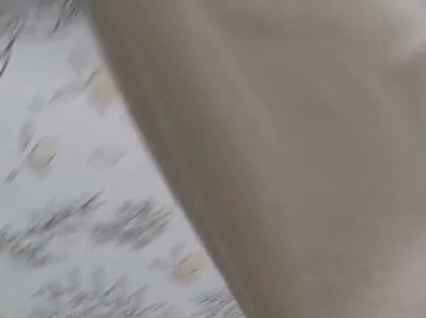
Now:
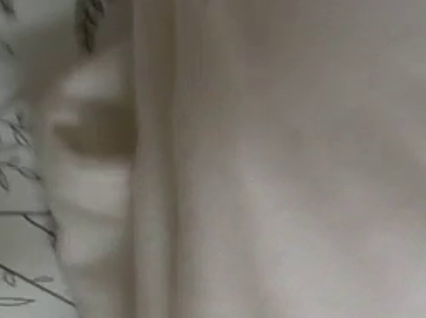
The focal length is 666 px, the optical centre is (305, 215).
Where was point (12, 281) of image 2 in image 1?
moved
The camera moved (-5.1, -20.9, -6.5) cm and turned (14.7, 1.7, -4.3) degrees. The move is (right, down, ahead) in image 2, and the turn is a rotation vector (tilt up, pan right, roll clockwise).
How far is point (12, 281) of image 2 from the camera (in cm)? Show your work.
Match in image 1: it moved, so can't triangulate
Depth by eye ≈ 11.1 cm
